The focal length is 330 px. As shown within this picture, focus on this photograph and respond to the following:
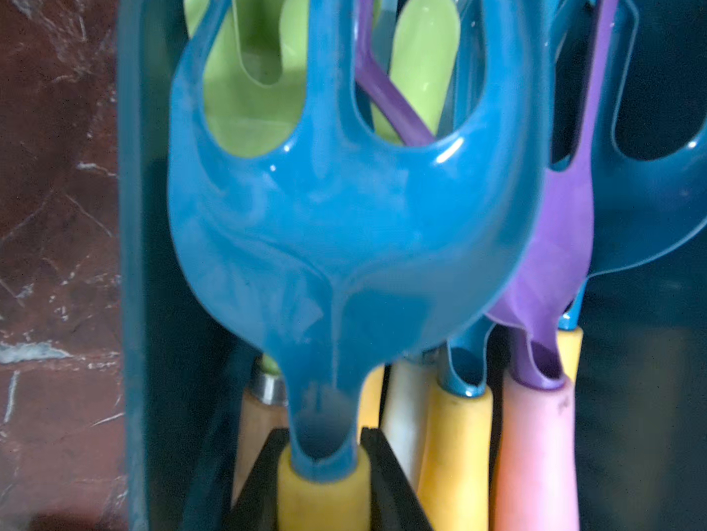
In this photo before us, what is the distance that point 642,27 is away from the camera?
0.361 feet

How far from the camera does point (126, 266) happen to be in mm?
75

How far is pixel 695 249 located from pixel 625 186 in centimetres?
2.5

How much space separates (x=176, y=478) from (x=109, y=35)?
0.526 feet

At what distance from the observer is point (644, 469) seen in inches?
4.92

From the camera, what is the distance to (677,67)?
104mm

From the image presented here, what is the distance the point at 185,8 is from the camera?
0.265 ft

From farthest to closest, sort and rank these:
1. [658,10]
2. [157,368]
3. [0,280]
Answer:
[0,280], [658,10], [157,368]

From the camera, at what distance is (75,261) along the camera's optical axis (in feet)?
0.440

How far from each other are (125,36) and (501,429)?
14.3 cm

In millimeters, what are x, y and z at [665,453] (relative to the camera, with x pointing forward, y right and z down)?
(118, 99, 56)

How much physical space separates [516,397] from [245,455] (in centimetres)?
8.1

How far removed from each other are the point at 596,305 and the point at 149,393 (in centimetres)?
15.4

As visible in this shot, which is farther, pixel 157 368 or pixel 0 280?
pixel 0 280

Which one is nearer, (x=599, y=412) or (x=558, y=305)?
(x=558, y=305)

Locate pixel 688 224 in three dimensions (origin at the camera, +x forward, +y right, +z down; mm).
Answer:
(98, 89, -11)

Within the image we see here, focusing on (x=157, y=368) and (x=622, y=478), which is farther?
(x=622, y=478)

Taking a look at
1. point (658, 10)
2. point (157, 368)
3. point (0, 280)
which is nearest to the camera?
point (157, 368)

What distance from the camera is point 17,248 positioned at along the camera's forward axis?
5.14 inches

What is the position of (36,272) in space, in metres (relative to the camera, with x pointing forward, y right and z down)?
(0.132, -0.137, 0.003)

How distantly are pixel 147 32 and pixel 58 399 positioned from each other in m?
0.148

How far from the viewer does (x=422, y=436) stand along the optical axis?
116 mm

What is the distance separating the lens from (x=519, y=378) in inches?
3.97
